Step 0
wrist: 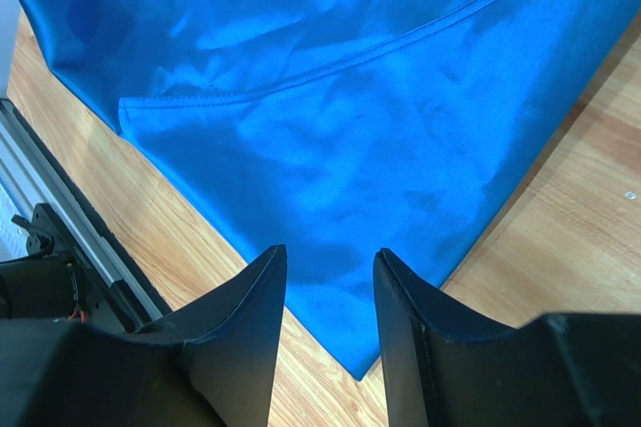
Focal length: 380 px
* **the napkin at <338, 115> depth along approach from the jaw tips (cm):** 9.7
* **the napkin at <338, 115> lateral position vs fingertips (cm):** 0.6 right
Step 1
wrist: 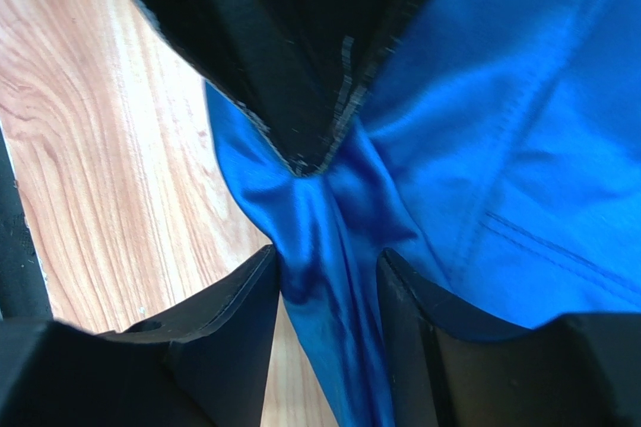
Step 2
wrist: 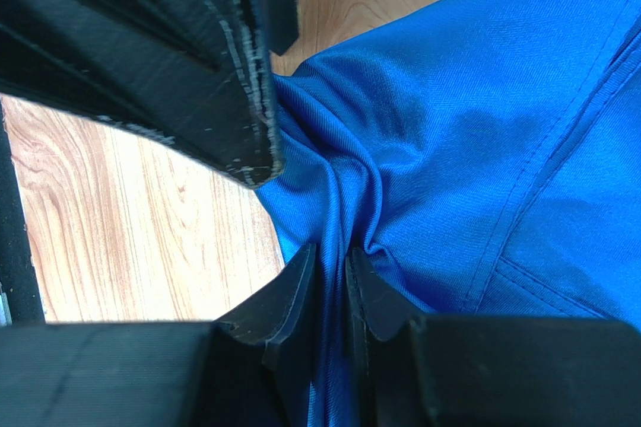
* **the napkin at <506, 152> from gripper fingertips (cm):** 7.8
